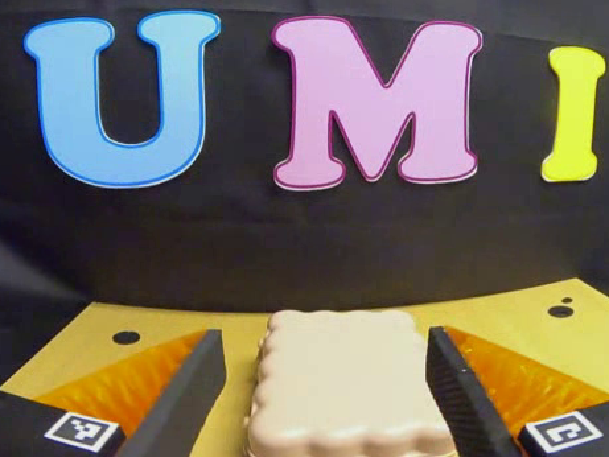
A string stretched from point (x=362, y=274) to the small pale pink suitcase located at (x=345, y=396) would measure 425 millimetres.
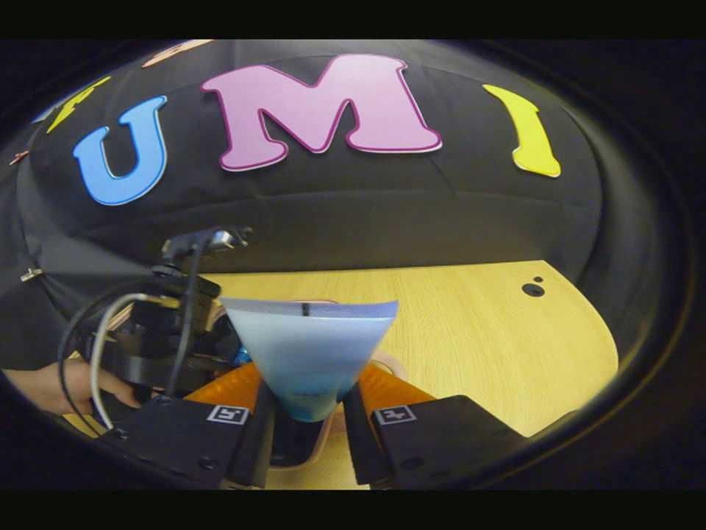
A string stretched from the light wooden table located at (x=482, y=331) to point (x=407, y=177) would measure 309 millimetres.
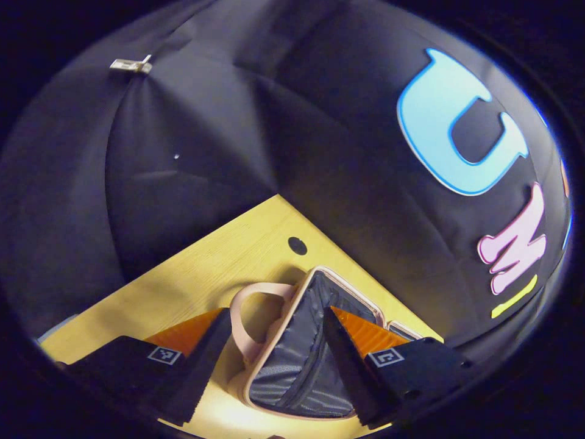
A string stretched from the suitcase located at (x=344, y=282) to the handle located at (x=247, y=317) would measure 199 millimetres.
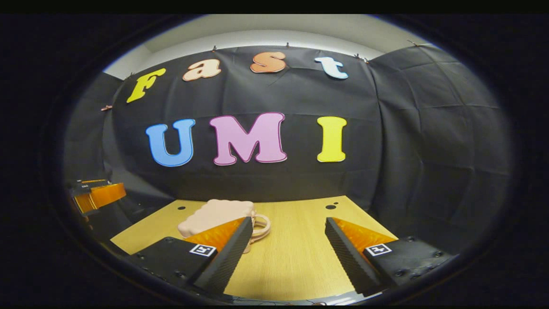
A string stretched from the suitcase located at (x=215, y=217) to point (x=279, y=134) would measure 492 millimetres.
